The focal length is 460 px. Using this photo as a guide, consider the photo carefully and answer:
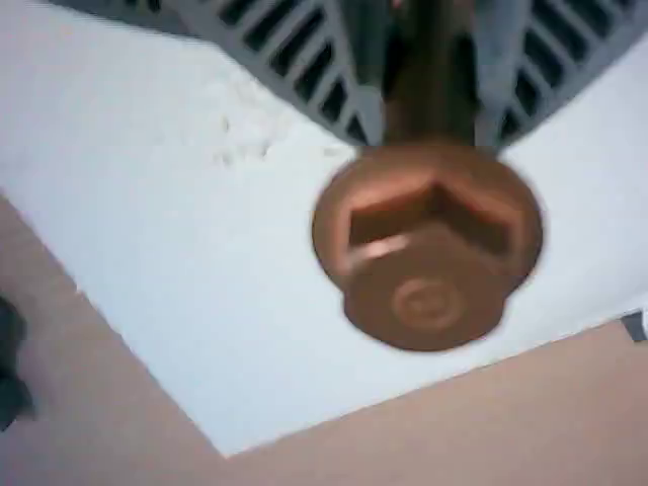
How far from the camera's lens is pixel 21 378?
0.822ft

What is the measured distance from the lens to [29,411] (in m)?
0.24

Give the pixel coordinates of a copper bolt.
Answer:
(426, 244)
